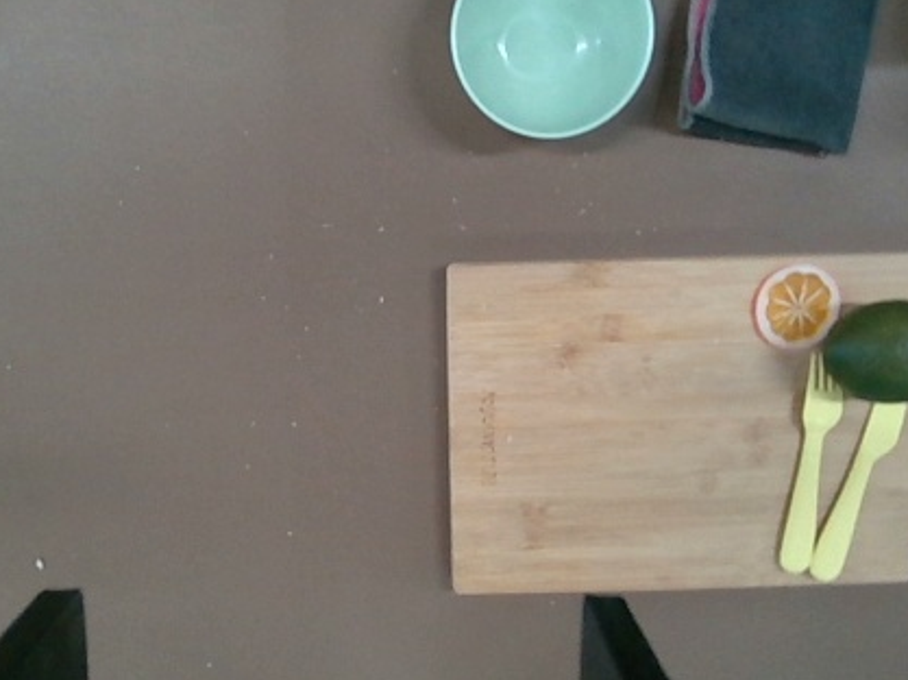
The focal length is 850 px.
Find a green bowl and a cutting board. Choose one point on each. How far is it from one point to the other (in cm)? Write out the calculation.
Green bowl: at (554, 11), depth: about 53.0 cm
Cutting board: at (626, 430), depth: about 58.3 cm
Gap in the image plane: about 27.8 cm
Depth gap = 58.3 - 53.0 = 5.3 cm
Distance = sqrt(gap in the image plane^2 + depth gap^2) = sqrt(27.8^2 + 5.3^2) = 28.3 cm
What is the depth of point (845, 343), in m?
0.529
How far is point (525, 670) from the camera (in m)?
0.631
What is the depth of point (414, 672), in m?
0.633
